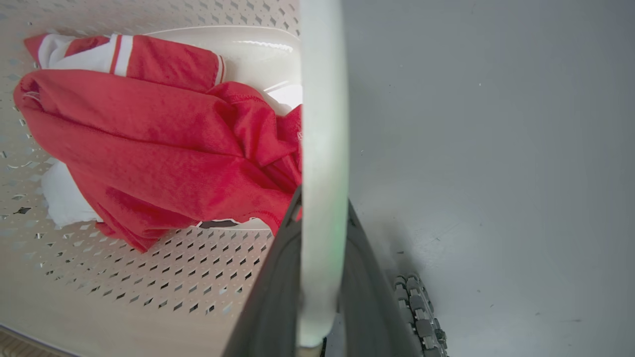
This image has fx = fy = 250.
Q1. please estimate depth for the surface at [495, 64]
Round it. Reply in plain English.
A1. The z-distance from the camera to the surface at [495, 64] is 38cm.

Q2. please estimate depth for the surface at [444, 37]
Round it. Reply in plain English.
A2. The z-distance from the camera to the surface at [444, 37] is 39cm.

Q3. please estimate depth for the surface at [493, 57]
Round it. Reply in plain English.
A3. The z-distance from the camera to the surface at [493, 57] is 38cm.

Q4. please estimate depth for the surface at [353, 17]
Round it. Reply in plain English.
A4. The z-distance from the camera to the surface at [353, 17] is 40cm.

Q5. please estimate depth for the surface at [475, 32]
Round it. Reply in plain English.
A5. The z-distance from the camera to the surface at [475, 32] is 38cm.

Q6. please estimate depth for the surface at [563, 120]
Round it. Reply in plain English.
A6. The z-distance from the camera to the surface at [563, 120] is 36cm.

